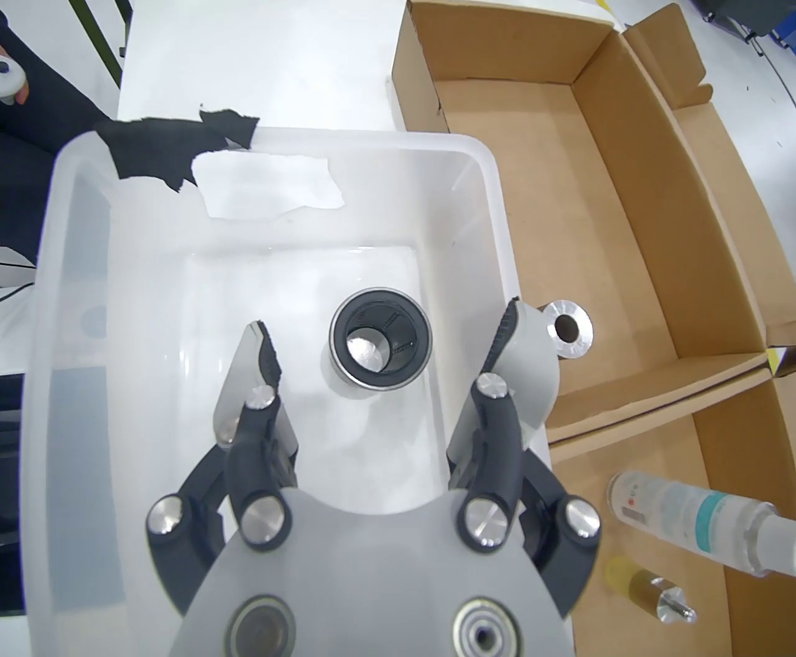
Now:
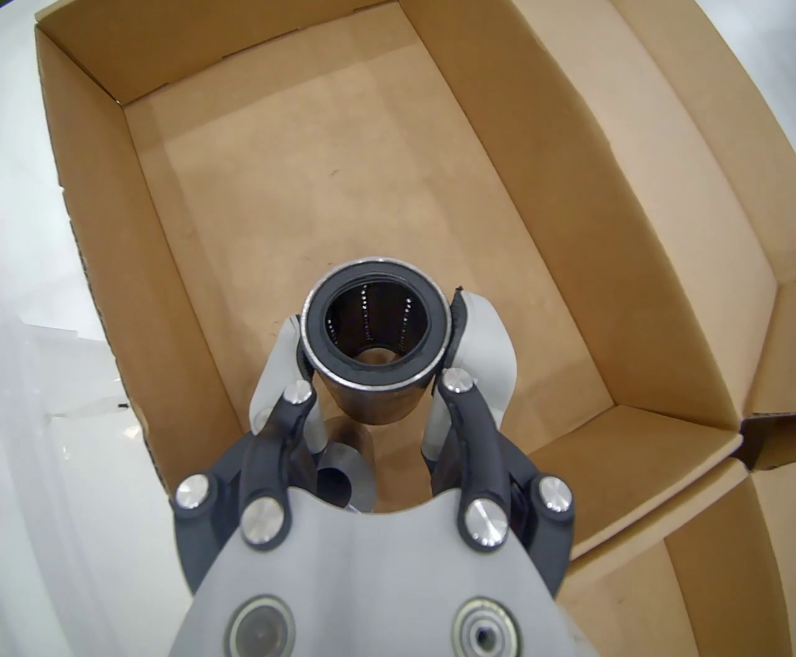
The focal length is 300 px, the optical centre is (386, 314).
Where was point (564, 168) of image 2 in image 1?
[675, 204]
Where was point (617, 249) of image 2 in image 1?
[701, 251]
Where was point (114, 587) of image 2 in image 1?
[321, 417]
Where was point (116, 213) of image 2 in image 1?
hidden
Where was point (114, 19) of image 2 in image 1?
[443, 26]
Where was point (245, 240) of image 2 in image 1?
hidden
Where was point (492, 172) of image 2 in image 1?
[617, 201]
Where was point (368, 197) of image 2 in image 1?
[548, 191]
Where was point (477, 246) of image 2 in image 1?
[607, 239]
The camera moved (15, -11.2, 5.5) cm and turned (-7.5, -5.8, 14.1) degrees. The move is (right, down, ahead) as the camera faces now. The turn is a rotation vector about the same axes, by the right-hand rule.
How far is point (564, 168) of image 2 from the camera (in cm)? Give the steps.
Same point in image 1: (675, 204)
Lens distortion: too large to triangulate
Depth by eye ~ 13.7 cm
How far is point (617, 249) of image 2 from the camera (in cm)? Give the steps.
Same point in image 1: (701, 251)
Lens distortion: too large to triangulate
Depth by eye ~ 12.8 cm
